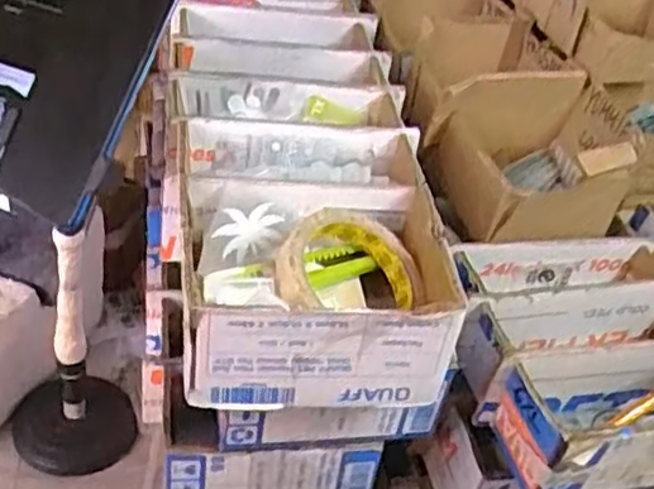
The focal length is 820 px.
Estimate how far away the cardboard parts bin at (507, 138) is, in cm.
62.4
